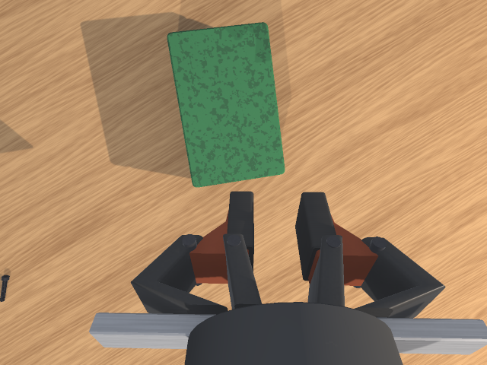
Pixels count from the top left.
fingertip-to-bolt distance - 22.1 cm
the sponge lateral offset from jaws - Left by 2.5 cm
camera-to-sponge distance - 17.4 cm
